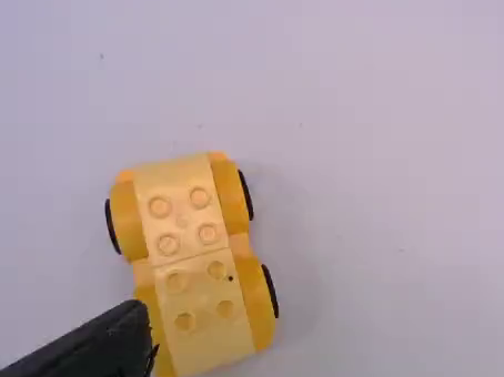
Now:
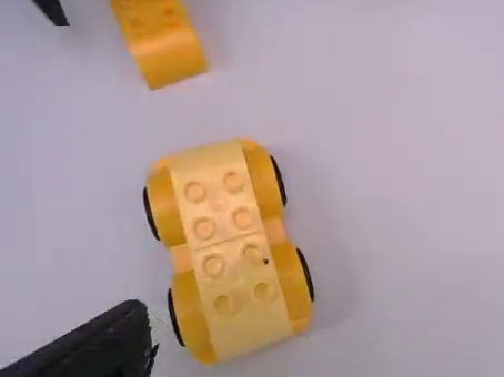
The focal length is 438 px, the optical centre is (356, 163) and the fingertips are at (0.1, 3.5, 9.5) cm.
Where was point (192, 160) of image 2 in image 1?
[157, 174]
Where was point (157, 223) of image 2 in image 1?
[118, 237]
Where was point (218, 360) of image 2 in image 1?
out of view
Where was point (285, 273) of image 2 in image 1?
[250, 290]
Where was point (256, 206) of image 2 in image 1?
[223, 222]
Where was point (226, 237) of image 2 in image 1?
[190, 253]
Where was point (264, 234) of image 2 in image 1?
[230, 251]
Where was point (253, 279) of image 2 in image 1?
[216, 297]
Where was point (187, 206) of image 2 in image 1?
[150, 221]
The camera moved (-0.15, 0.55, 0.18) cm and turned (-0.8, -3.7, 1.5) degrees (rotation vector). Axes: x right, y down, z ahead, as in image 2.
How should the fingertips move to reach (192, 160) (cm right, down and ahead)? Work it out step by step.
Match in image 1: (157, 174)
Lens distortion: small
With the camera's turn undone = (157, 174) rotated by (0.8, 3.7, -1.5) degrees = (191, 172)
Shift in y = 172 - 160 = 12 px
Pixels from centre = 172 - 163 = 9 px
Depth = (focal length * move down - pixels from centre * move ahead) / shift = (438 * 0.55 - 9 * 0.18) / 12 = (240.9 - 1.62) / 12 = 239.28 / 12 = 19.9 cm
Right of the camera = (x - centre x) * depth / focal length = (192 - 356) * 19.9 / 438 = -7.5 cm
Down from the camera = (y - centre y) * depth / focal length = (160 - 163) * 19.9 / 438 = -0.1 cm
Offset = (right, down, depth) - fingertips = (-7.5, -0.1, 19.9) - (0.1, 3.5, 9.5) = (-7.6, -3.6, 10.4) cm
Would closing now pinch that exact spot? no
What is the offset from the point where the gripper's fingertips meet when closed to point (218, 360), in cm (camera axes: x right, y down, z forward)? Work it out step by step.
Match in image 1: out of view, so can't triangulate
Estimated depth ~ 18.4 cm
Right of the camera ~ -5.9 cm
Down from the camera ~ 8.4 cm
Offset = (right, down, depth) - fingertips = (-5.9, 8.4, 18.4) - (0.1, 3.5, 9.5) = (-6.0, 4.9, 8.9) cm
Would closing now pinch that exact spot? no
